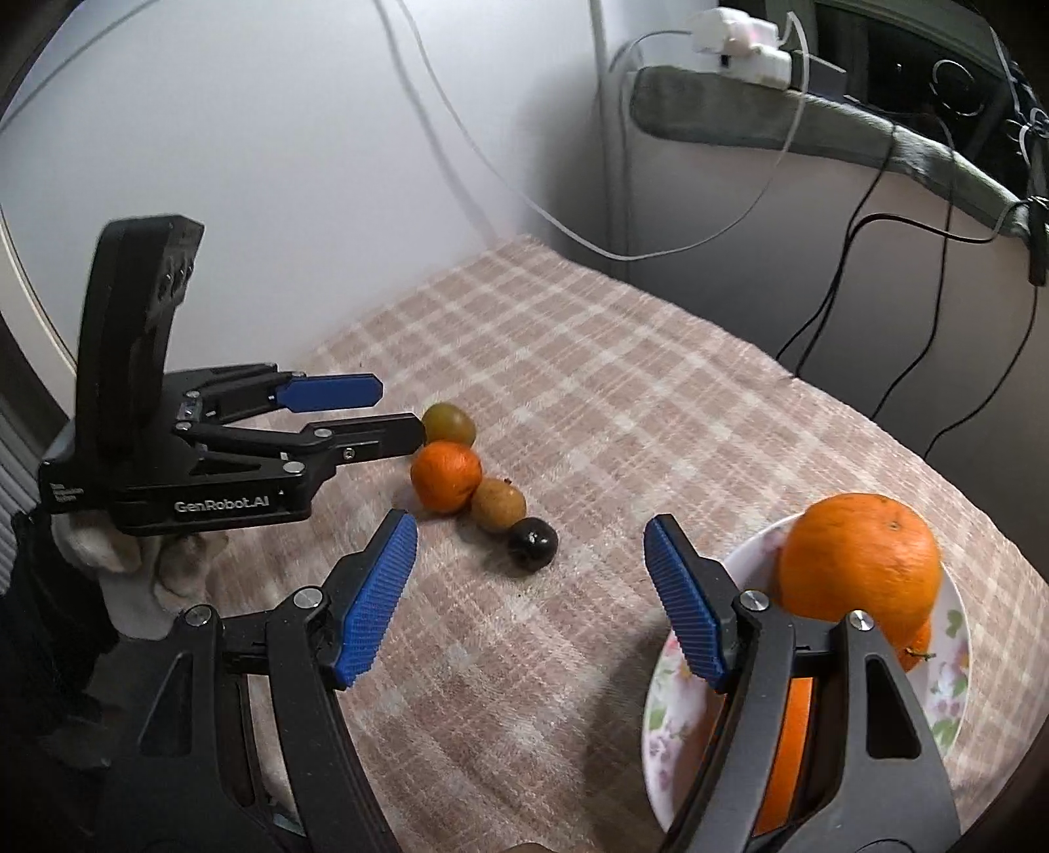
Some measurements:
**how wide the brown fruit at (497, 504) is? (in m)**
Something like 0.027 meters.

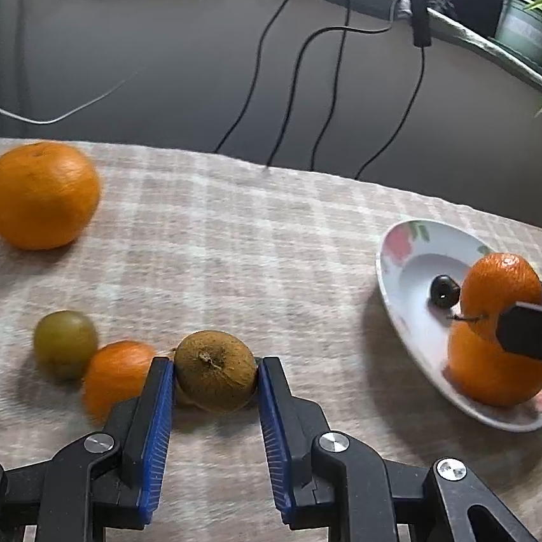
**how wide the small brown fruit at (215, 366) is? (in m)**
Something like 0.024 meters.

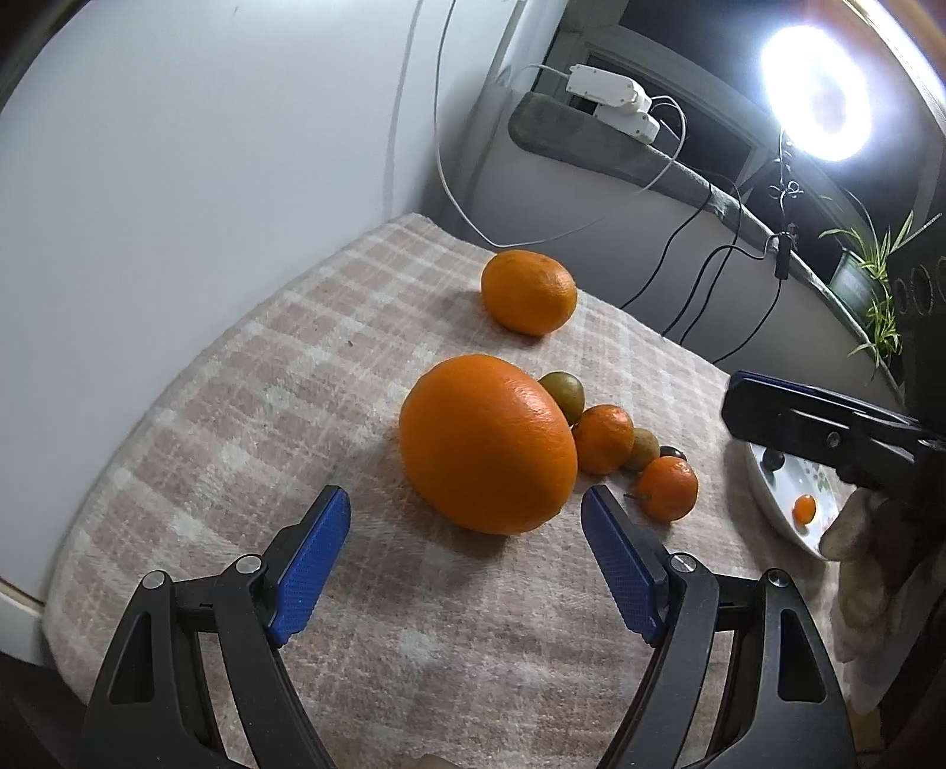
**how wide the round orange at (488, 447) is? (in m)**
Something like 0.071 meters.

